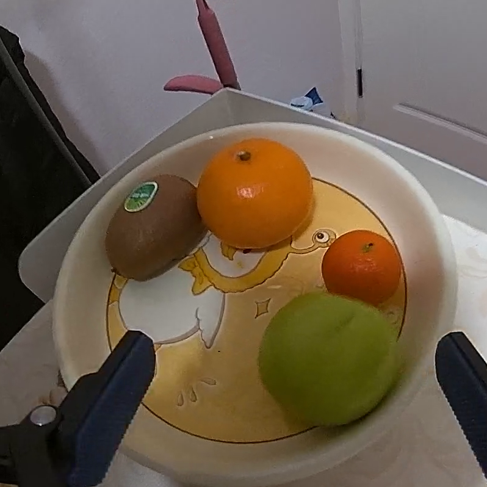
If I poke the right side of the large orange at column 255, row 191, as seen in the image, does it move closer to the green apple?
no
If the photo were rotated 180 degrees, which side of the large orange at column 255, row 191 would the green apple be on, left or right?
left
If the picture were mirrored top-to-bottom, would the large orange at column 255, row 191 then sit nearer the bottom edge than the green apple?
yes
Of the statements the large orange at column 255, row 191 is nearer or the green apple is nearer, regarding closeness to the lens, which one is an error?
the large orange is nearer
